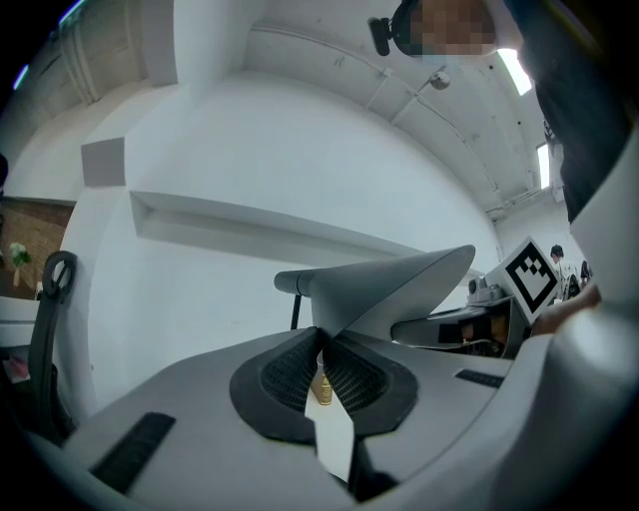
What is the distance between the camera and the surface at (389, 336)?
Looks like 15.1 centimetres.

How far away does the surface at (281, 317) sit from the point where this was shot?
60.9 centimetres from the camera.

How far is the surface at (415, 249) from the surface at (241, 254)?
Somewhere around 94.6 centimetres.

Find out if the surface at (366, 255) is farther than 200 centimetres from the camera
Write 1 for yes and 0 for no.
0

